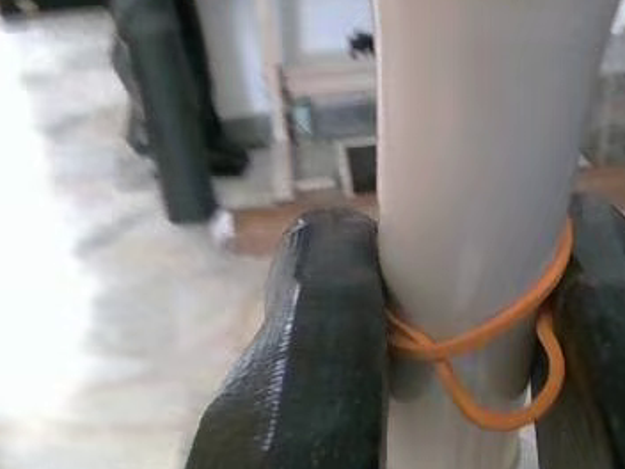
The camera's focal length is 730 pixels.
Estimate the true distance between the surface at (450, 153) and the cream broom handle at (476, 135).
Approximately 0.3 cm

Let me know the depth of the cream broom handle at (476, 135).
Approximately 6.3 cm

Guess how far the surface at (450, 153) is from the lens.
Approximately 6.5 cm

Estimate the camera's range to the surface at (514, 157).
Approximately 6.4 cm

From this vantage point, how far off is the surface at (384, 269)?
Approximately 7.9 cm

